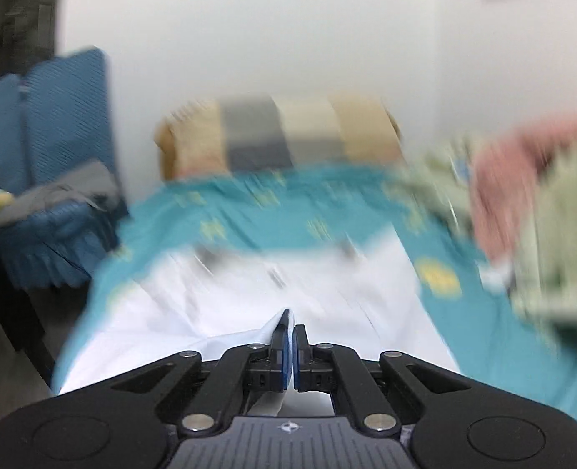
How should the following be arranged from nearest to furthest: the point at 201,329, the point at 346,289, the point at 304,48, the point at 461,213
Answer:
1. the point at 201,329
2. the point at 346,289
3. the point at 461,213
4. the point at 304,48

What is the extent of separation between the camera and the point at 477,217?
1.565 ft

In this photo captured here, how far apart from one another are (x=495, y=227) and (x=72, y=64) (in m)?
1.322

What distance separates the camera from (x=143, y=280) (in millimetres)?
295

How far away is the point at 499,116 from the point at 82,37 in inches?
60.47

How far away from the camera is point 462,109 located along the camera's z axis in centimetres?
105.1

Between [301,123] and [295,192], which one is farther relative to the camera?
[301,123]

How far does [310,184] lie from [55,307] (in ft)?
3.352

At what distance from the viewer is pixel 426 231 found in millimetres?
478

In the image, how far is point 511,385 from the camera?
0.624ft

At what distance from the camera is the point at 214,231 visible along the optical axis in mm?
475

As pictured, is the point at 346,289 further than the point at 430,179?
No

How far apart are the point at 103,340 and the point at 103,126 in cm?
97.9

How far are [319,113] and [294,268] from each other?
608mm

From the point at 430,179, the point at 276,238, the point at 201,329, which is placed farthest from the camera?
the point at 430,179

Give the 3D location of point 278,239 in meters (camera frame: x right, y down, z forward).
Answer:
(-0.014, 0.007, 0.444)

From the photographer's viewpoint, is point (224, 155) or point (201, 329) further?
point (224, 155)

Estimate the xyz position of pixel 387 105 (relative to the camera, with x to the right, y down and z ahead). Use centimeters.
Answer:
(37.3, -49.6, 107.4)

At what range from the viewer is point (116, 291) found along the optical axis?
1.123 feet

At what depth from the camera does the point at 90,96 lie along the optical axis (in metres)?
0.865

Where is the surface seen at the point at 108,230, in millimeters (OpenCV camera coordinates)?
(-515, -18, 790)

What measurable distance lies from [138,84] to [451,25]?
4.106ft

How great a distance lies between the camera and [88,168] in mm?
861
